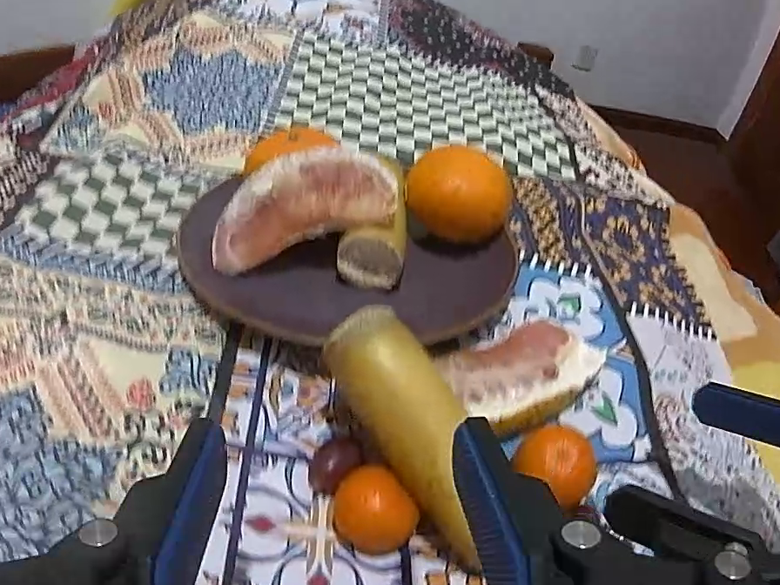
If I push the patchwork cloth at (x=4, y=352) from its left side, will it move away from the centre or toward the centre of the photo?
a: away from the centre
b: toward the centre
b
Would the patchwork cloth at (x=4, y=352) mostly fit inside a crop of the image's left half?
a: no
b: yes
b
